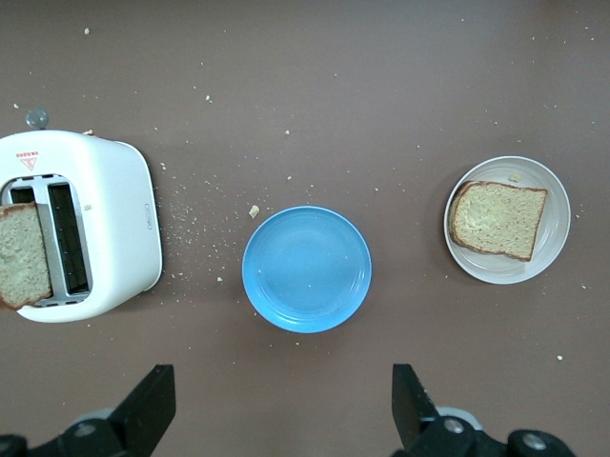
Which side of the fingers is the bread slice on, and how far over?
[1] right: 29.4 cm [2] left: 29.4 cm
2
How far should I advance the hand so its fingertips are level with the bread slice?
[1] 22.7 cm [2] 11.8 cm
1
